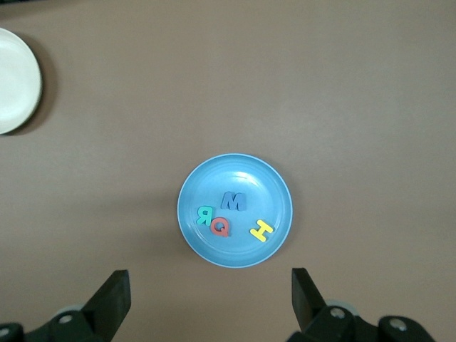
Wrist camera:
The blue plate @ (235, 206) is roughly 19.7cm across.
